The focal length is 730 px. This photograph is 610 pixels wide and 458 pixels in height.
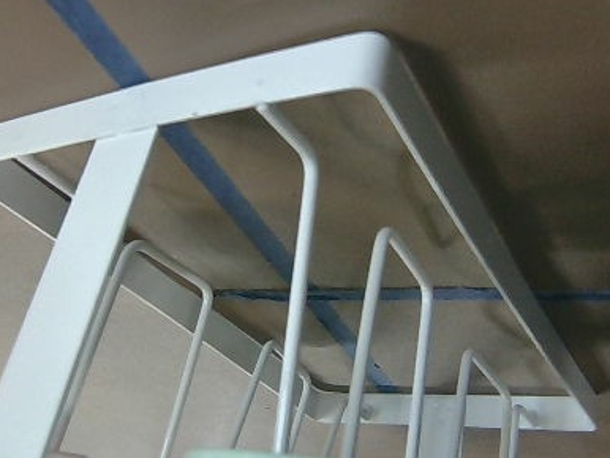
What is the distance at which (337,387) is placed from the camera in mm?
363

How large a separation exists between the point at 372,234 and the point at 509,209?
0.04 m

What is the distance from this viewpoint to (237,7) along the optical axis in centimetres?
15.1

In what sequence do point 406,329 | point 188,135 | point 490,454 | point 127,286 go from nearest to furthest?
point 188,135
point 127,286
point 406,329
point 490,454

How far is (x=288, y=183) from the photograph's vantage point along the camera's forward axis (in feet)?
0.69

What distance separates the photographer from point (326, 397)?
37.1 cm

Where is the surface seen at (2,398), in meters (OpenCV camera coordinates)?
(-0.062, 0.035, 0.150)

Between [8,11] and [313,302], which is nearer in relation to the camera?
[8,11]

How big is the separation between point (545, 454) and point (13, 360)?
1.066ft

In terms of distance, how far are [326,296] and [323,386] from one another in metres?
0.11

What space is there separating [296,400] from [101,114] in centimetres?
22.4

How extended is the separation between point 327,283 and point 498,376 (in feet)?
0.32

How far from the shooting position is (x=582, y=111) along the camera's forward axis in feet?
0.53

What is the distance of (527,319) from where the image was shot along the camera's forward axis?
236 mm

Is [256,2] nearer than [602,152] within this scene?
Yes

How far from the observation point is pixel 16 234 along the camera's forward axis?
0.27 metres

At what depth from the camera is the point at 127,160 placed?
0.17 meters

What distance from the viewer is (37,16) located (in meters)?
0.16

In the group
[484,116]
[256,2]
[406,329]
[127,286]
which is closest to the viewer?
[256,2]

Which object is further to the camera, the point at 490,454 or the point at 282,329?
the point at 490,454

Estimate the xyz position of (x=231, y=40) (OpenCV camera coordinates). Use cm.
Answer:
(-1.6, -4.2, 16.0)

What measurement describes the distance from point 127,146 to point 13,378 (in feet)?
0.19

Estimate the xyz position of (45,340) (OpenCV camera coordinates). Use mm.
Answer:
(-54, 23, 153)
